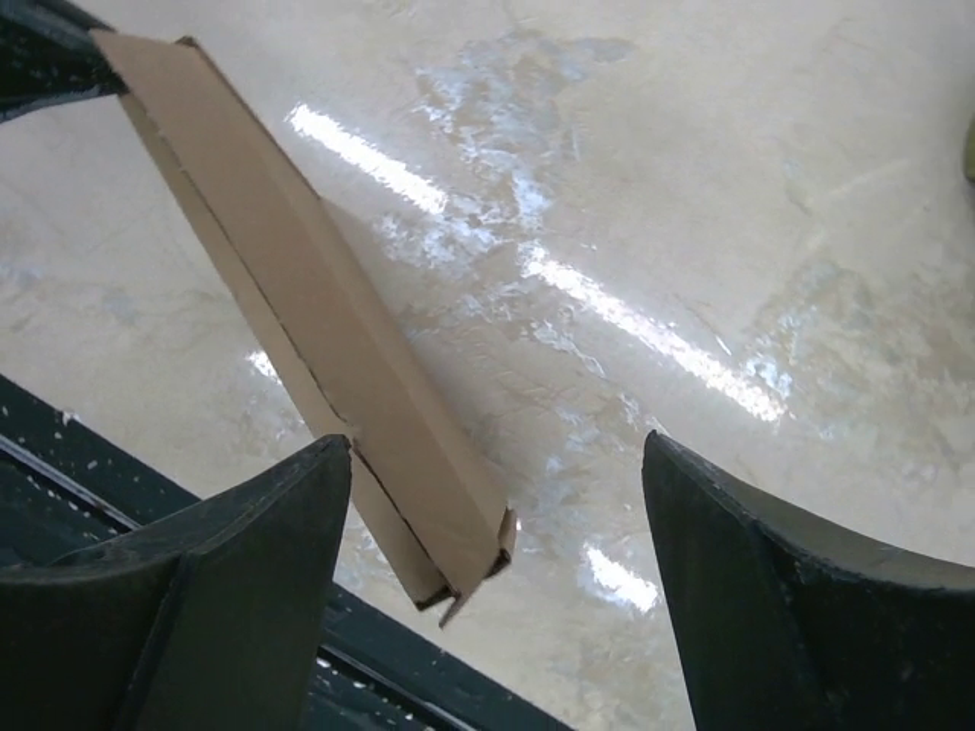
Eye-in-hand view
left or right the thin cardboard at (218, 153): left
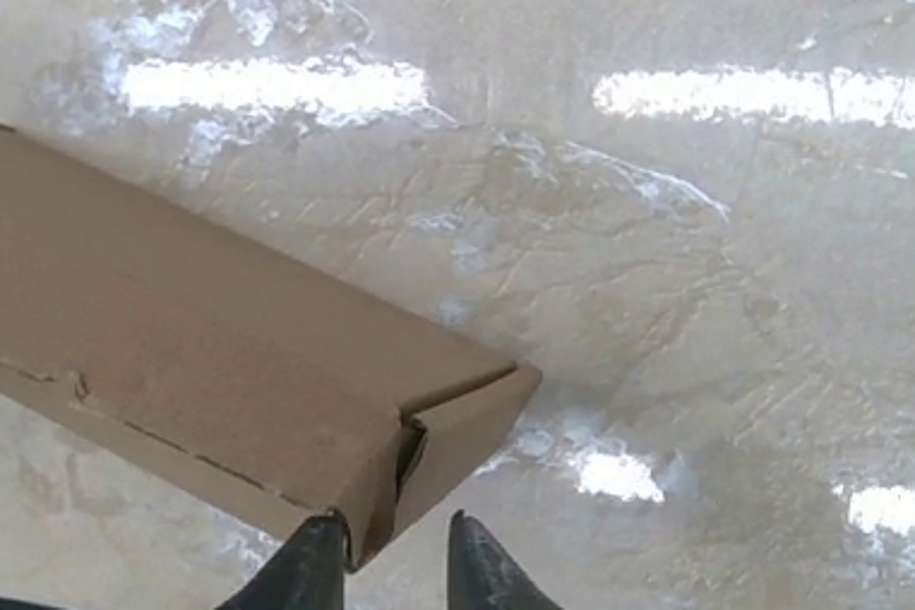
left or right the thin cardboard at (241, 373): left
